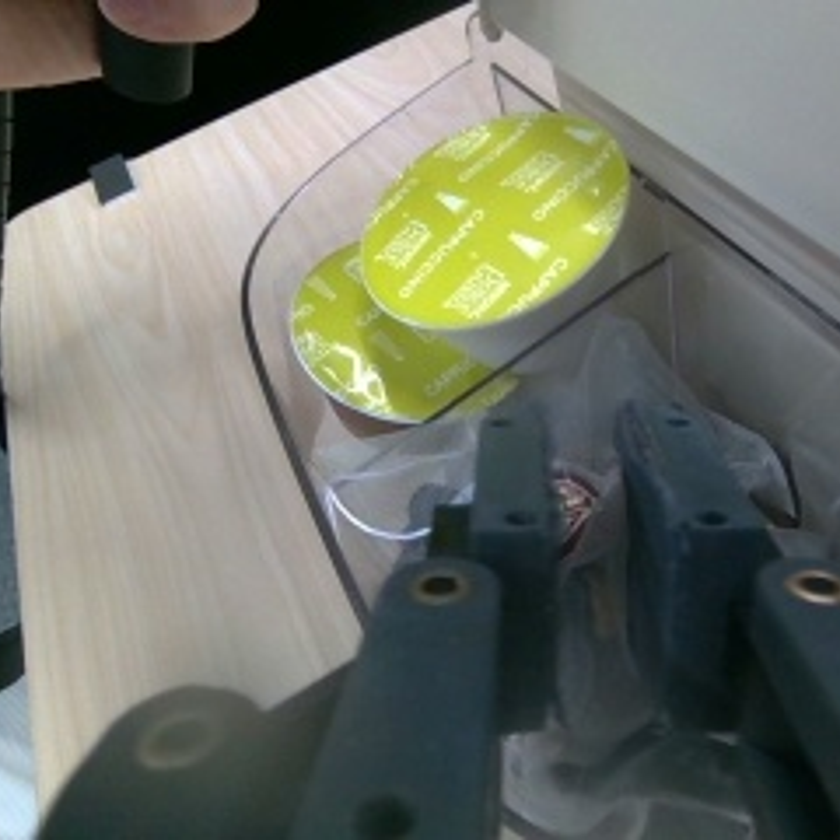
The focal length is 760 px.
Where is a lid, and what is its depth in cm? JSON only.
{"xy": [495, 222], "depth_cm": 13.9}
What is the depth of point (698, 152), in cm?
11.7
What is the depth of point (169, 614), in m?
0.241
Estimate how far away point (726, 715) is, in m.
0.079
